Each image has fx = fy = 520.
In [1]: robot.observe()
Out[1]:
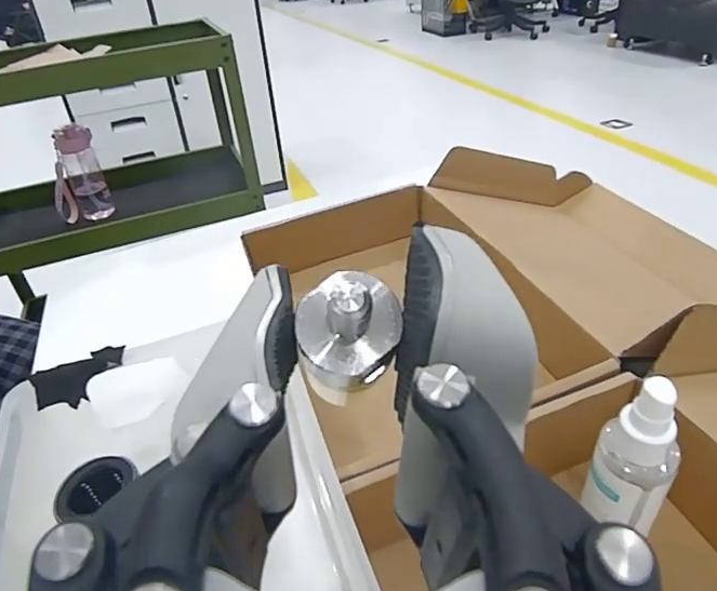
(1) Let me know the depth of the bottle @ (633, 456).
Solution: 10.0 inches
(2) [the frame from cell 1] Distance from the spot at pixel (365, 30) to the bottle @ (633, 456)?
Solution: 212.2 inches
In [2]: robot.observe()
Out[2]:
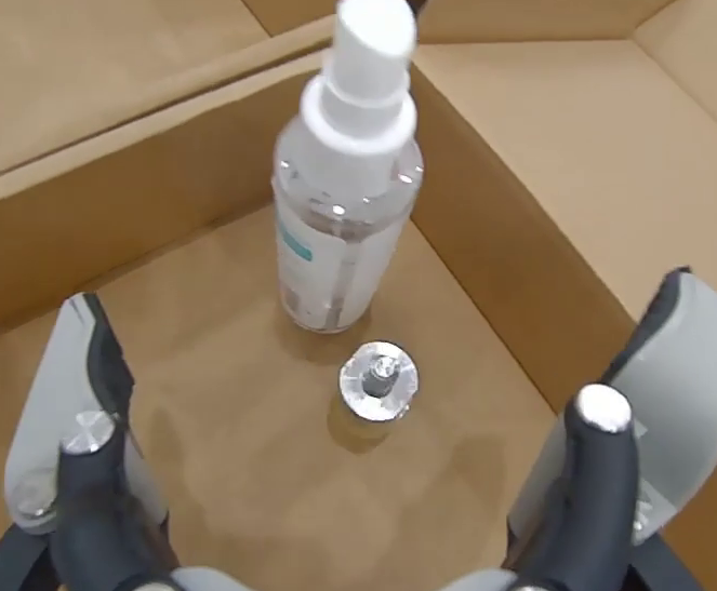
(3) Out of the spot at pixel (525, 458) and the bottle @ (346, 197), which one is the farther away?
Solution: The spot at pixel (525, 458)
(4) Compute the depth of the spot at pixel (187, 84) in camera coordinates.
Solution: 7.0 inches
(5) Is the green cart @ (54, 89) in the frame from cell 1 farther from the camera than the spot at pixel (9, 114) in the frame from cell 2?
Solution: Yes
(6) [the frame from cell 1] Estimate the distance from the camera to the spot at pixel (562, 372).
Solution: 16.4 inches
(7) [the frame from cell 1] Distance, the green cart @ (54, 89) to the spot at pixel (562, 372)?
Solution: 37.0 inches
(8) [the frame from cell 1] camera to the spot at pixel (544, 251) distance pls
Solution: 19.4 inches
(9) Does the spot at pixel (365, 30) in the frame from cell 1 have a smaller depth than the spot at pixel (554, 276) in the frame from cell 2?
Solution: No
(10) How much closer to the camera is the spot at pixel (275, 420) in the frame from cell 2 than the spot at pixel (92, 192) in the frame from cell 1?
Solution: 37.8 inches
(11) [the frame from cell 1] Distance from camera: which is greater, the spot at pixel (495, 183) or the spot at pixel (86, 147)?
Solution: The spot at pixel (86, 147)
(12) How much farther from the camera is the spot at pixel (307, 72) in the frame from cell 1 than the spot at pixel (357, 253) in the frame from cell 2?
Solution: 143.1 inches
